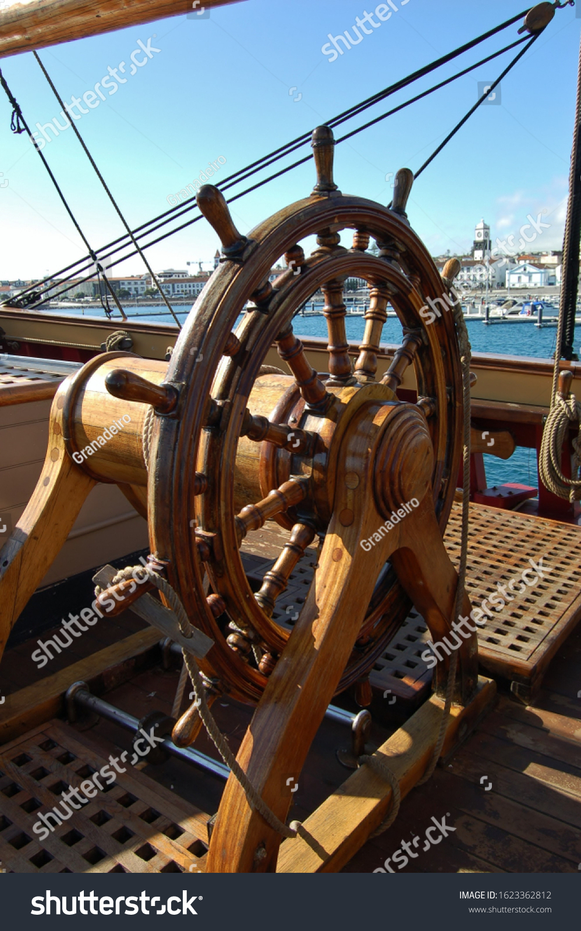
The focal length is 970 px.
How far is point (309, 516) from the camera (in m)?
2.416
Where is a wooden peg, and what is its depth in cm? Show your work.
Pixel: (220, 221)
Edges: (203, 185), (239, 257)
Span in the image = √((239 - 203)² + (257 - 185)²) = 80 px
True span ≈ 17.3 cm
Distance = focal length · true span / span in the image = 970 · 17.3 / 80 = 209.8 cm
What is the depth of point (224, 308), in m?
2.048
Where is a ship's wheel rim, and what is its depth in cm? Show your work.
Pixel: (262, 337)
Edges: (206, 668), (358, 199)
Span in the image = √((358 - 206)² + (668 - 199)²) = 493 px
True span ≈ 109.0 cm
Distance = focal length · true span / span in the image = 970 · 109.0 / 493 = 214.5 cm
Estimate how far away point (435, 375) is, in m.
2.907
